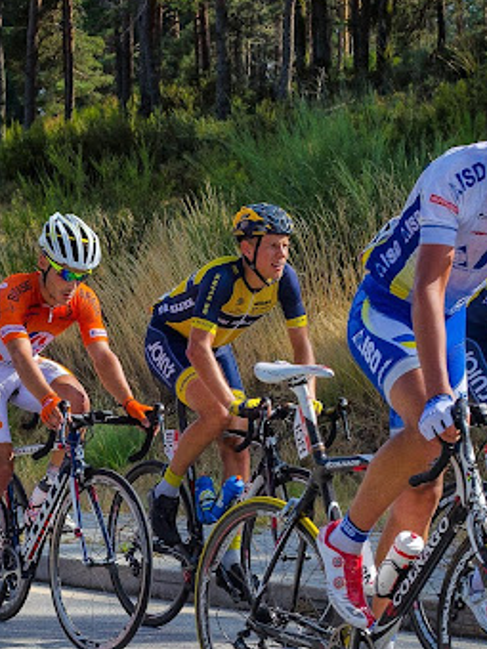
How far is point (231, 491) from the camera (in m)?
7.398
